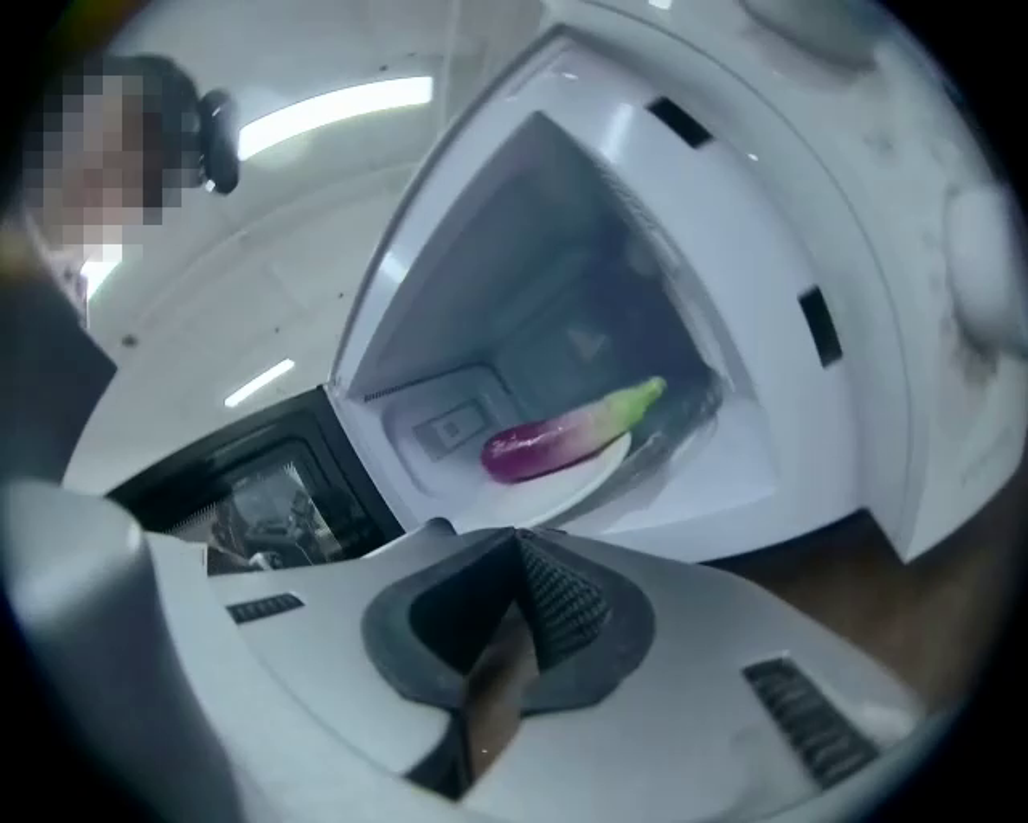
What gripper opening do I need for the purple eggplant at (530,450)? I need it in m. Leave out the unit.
0.033
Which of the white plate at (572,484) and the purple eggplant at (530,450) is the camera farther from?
purple eggplant
